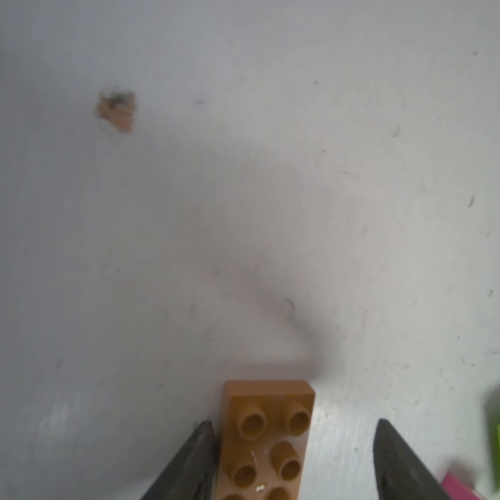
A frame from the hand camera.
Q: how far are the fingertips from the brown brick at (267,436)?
0.2 inches
